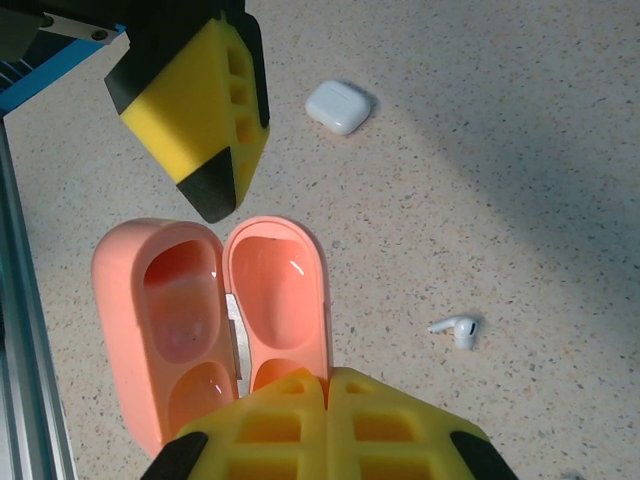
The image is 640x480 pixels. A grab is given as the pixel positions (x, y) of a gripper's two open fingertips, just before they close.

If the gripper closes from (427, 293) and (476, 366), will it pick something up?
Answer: No

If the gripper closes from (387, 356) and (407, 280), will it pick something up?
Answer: No

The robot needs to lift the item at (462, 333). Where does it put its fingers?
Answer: [[421, 314], [488, 340]]

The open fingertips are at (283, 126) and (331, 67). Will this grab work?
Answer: No

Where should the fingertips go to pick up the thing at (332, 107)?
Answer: [[317, 136], [360, 89]]

